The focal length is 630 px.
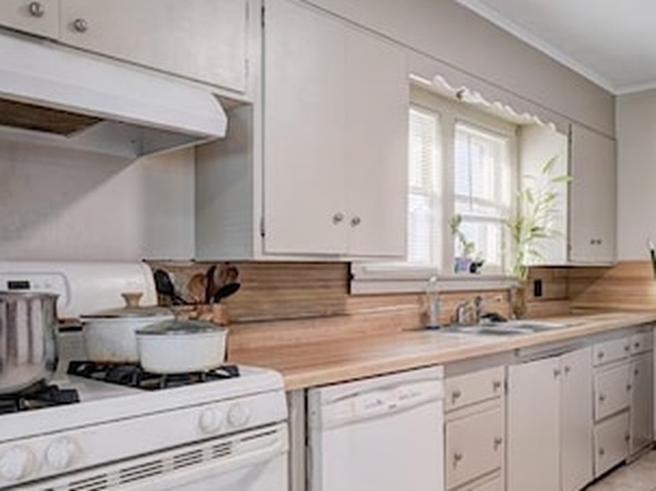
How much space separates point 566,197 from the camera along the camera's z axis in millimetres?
3958

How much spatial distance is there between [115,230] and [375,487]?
116 centimetres

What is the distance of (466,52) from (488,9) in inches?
11.9

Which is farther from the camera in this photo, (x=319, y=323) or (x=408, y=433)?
(x=319, y=323)

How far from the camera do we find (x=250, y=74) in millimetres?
2079

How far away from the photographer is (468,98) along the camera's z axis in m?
3.21

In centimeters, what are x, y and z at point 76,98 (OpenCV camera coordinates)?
(-60, -35, 157)

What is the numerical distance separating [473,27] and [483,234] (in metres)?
1.32

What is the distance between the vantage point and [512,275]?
3904 millimetres

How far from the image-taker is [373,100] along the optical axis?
2.52 meters

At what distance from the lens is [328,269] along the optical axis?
9.03 feet

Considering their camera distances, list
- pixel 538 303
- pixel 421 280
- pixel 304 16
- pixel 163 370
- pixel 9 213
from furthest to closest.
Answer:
pixel 538 303 > pixel 421 280 > pixel 304 16 > pixel 9 213 > pixel 163 370

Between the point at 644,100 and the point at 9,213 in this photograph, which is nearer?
the point at 9,213

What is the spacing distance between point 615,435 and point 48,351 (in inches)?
131

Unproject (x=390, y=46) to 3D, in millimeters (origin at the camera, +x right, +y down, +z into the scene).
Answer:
(264, -814, 2624)

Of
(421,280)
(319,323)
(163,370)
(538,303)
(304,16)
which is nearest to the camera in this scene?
(163,370)

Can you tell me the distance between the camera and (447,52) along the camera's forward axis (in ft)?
9.67

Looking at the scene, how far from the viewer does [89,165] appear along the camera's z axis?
2.01 metres

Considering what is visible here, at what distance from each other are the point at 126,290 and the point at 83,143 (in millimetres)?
482

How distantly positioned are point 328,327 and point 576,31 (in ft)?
7.24

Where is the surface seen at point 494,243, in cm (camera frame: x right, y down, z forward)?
(108, -1, 401)

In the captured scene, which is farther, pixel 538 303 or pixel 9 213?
pixel 538 303

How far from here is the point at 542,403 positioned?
2.84 metres
